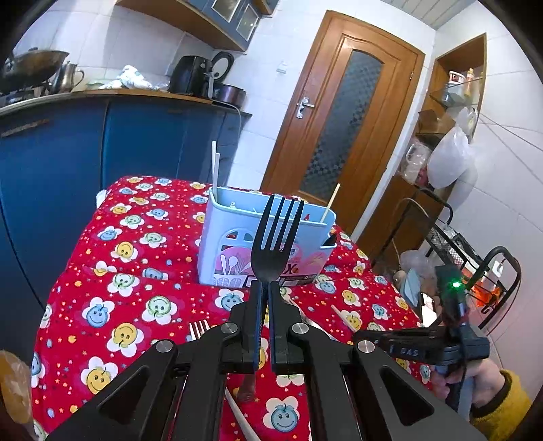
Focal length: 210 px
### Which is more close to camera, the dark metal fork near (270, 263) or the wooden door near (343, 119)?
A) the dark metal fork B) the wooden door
A

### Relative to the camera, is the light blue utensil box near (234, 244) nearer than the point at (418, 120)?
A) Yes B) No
A

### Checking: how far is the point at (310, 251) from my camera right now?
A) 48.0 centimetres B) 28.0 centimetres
B

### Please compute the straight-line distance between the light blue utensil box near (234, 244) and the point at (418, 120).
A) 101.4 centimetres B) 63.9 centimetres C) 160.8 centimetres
C

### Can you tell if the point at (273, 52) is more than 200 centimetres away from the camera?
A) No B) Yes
A

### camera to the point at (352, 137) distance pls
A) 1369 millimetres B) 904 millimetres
A

